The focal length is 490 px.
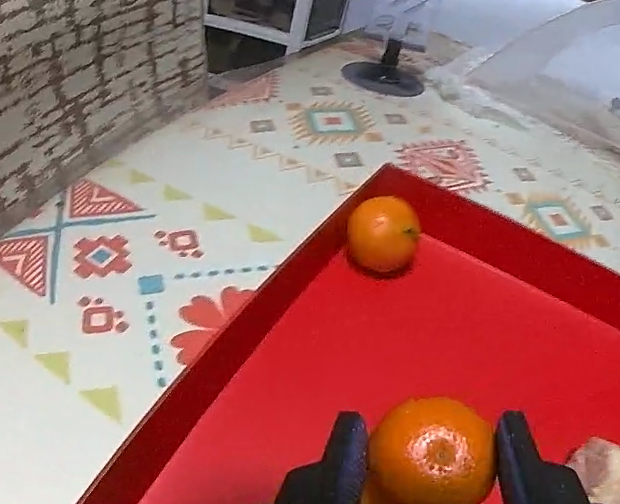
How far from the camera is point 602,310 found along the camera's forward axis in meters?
0.23

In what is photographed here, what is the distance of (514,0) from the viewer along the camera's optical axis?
2.474 ft

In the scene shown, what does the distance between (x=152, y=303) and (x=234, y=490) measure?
3.77 inches

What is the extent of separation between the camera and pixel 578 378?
20.3 cm

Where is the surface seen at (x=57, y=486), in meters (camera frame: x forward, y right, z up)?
(0.146, -0.098, -0.079)

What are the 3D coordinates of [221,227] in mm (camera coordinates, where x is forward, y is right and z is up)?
(259, -48, 13)

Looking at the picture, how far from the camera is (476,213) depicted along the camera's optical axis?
0.24 metres

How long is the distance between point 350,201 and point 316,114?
0.17 metres

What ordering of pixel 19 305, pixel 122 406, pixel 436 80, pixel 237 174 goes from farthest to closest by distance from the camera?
1. pixel 436 80
2. pixel 237 174
3. pixel 19 305
4. pixel 122 406

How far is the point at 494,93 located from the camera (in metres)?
0.43

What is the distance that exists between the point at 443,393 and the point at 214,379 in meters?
0.09

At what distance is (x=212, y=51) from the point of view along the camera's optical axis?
147.3 cm

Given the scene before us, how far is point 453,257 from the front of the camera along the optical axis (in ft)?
0.84

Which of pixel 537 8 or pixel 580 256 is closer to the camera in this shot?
pixel 580 256

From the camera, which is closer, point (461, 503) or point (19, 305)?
point (461, 503)

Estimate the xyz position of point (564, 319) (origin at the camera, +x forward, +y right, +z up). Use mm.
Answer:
(232, 134, -35)

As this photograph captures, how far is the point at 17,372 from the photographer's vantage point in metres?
0.18

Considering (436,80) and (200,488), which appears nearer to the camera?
(200,488)

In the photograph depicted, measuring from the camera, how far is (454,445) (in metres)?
0.10

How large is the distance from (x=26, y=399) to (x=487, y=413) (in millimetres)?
194

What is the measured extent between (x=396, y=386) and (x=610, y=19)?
45.4cm

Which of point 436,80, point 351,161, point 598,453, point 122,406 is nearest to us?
point 598,453

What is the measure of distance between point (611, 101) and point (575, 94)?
48mm
